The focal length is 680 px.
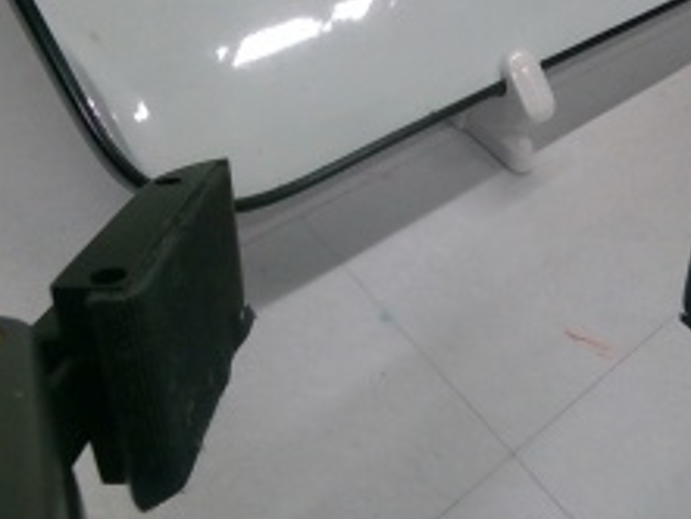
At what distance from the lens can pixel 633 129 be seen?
24.4 centimetres

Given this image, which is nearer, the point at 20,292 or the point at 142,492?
the point at 142,492

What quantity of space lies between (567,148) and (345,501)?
5.78 inches

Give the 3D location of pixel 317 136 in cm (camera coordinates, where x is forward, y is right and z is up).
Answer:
(17.6, -0.7, 3.2)

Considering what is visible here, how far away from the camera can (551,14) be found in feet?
0.693

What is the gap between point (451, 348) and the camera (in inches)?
7.23

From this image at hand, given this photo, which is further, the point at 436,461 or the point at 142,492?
the point at 436,461

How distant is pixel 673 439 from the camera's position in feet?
0.558

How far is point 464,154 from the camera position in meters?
0.230

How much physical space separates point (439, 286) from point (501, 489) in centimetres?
6.1

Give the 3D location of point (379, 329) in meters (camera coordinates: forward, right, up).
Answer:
(0.186, 0.010, -0.019)

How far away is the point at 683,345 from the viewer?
18.8 cm

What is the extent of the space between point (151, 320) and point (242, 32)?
0.358ft

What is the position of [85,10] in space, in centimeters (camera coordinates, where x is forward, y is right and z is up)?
(15.4, -5.6, 5.4)

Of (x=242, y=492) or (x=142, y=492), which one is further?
(x=242, y=492)

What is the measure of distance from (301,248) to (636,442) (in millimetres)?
107

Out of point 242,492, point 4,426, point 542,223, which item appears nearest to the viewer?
point 4,426

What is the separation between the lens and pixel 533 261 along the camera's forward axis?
0.669 feet

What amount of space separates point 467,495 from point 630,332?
0.234 ft

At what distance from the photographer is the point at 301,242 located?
8.01 inches

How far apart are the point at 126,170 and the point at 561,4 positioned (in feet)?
0.475

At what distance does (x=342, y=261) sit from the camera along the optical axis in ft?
0.656

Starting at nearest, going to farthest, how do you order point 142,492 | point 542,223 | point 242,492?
point 142,492, point 242,492, point 542,223
